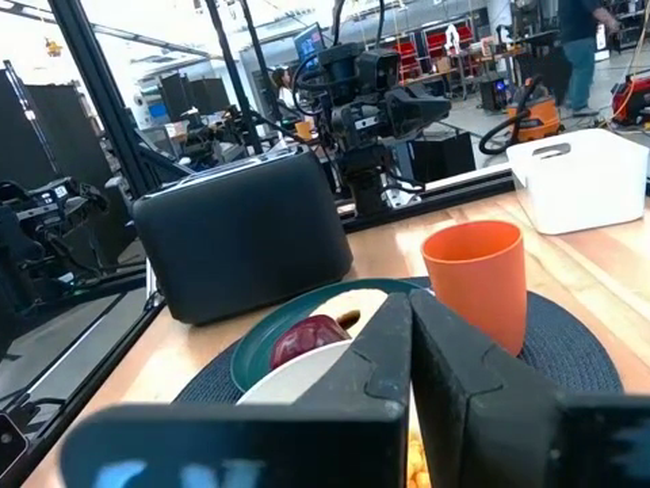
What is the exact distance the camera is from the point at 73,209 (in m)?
0.860

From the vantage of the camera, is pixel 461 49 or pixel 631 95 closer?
pixel 631 95

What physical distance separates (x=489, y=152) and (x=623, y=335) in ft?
13.622

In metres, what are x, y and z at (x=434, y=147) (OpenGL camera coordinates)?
(0.776, 0.687, -3.093)

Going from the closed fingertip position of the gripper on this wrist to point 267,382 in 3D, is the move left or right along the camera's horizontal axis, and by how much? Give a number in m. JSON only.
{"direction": "left", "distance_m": 0.058}

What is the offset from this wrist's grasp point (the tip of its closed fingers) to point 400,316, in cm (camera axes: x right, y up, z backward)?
(-0.4, 0.4, 1.9)

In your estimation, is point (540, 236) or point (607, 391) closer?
point (607, 391)

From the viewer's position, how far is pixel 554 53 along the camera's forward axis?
4477mm

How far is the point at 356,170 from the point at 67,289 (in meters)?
0.595

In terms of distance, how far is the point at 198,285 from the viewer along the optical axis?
0.560 metres

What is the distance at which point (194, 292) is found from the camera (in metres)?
0.563

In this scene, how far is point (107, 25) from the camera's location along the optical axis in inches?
174.42

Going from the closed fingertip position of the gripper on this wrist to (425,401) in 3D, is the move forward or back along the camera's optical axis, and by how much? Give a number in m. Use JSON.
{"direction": "back", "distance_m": 0.022}

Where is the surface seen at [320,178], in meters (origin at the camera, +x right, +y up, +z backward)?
(-0.005, 0.081, -0.549)

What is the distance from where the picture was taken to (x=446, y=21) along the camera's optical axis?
16.085 ft

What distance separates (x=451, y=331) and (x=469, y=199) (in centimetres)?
71.9

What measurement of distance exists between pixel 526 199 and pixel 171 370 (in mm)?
493

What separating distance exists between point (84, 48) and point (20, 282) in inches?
17.40

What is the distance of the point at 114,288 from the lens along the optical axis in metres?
0.852

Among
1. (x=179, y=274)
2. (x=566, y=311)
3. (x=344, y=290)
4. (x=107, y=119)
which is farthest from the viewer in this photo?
(x=107, y=119)

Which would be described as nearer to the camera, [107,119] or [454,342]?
[454,342]

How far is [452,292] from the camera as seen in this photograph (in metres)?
0.323

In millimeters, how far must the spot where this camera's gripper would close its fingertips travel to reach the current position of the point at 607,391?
261

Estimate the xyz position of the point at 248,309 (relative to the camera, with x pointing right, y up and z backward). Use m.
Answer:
(-0.098, -0.085, -0.584)

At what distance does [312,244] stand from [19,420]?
0.342 m

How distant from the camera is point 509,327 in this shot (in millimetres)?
328

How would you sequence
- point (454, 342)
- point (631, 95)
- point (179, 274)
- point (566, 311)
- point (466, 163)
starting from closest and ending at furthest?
point (454, 342) → point (566, 311) → point (179, 274) → point (466, 163) → point (631, 95)
